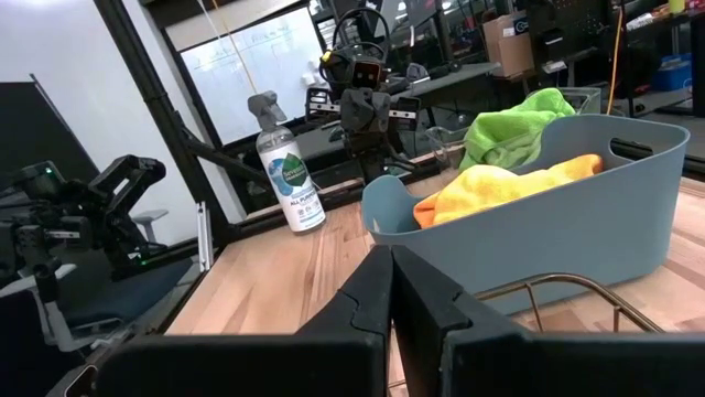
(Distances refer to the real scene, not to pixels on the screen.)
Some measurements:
Question: The spot at x=346, y=317 to the spot at x=655, y=99, how far?
Answer: 4.48m or so.

Question: What's the as-the-crow-flies distance from the spot at x=255, y=86 to the spot at x=183, y=277?
Answer: The distance is about 1.97m.

Question: How far do you reckon the spot at x=239, y=192 is from the spot at x=568, y=29?
Answer: 3.25m or so.

Question: Compare the depth of the spot at x=183, y=277 and the spot at x=655, y=99; which is closer to the camera?
Answer: The nearer one is the spot at x=183, y=277.

Question: How far off is the spot at x=346, y=317 from whoever took this picture?
Answer: The depth is 0.06m.

Question: What's the distance from my viewpoint to the spot at x=568, y=29?
Answer: Roughly 2.17m.

